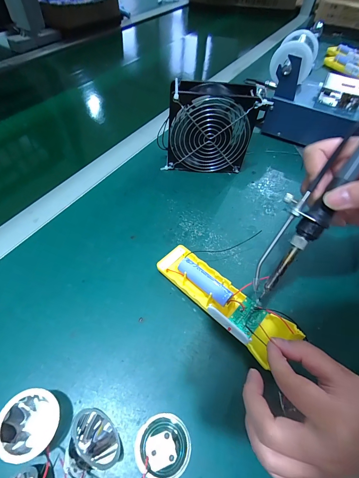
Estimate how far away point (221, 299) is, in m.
0.255
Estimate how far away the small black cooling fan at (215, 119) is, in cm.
38.3
